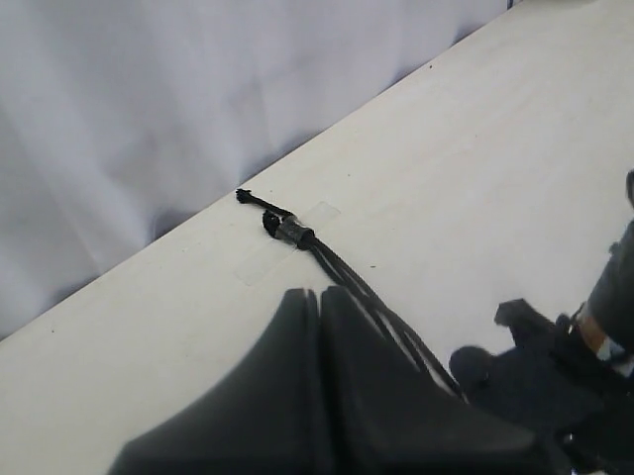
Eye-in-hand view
Give a pixel on the white cloth backdrop, and its distance along the optical axis in inches. (149,100), 18.7 inches
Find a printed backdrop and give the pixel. This image doesn't seem to have a printed backdrop in it.
